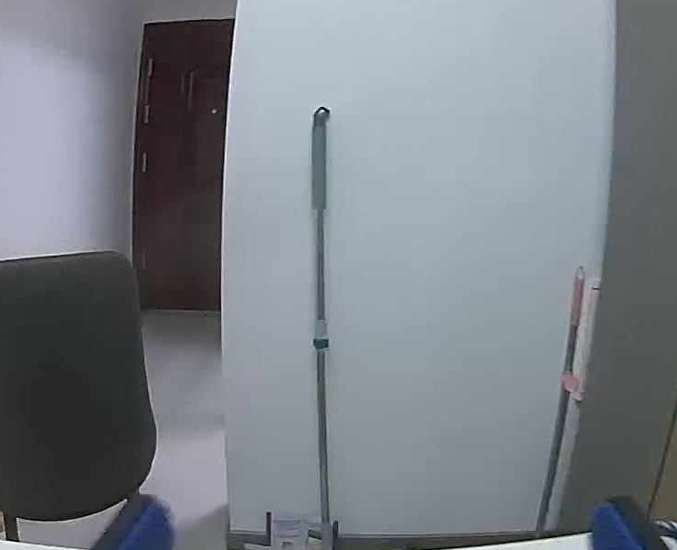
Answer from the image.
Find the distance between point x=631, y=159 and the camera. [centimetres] 117.1 centimetres
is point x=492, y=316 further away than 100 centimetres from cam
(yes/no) yes
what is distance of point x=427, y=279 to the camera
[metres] 1.356 metres
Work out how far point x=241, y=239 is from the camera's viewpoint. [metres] 1.348 metres
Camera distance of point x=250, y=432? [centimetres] 142.9 centimetres
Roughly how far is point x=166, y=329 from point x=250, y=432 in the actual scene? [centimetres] 252.0 centimetres
